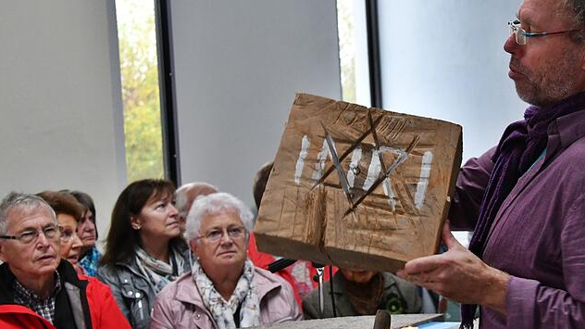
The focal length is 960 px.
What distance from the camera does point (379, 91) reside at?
787 centimetres

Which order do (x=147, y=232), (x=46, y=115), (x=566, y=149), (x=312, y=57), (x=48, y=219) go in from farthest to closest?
(x=312, y=57)
(x=46, y=115)
(x=147, y=232)
(x=48, y=219)
(x=566, y=149)

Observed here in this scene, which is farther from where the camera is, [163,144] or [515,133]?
[163,144]

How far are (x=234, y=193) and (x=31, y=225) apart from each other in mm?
2981

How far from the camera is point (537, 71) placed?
1734mm

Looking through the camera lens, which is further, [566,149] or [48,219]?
[48,219]

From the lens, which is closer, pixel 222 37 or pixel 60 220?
pixel 60 220

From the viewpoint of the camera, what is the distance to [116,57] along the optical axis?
6094 mm

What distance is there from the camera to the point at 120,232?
14.9ft

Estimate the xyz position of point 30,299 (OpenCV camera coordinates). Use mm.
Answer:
(-981, 505, 3583)

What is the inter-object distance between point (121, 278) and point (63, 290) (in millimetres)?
580

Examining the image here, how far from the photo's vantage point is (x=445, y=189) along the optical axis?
1749 millimetres

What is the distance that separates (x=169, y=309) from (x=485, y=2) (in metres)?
3.66

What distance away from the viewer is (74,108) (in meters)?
5.88

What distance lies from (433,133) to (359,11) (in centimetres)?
613

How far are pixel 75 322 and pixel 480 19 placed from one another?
4.01 m

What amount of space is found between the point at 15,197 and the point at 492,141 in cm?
364

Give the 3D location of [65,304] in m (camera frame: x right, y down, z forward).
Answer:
(-0.86, 0.53, 3.62)

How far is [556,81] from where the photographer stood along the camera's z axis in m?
1.73

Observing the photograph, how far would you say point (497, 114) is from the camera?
6440 mm

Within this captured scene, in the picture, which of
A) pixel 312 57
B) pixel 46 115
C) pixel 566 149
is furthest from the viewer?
pixel 312 57

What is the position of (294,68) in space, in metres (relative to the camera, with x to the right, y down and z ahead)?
(0.02, -0.71, 7.09)

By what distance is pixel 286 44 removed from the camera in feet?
23.1
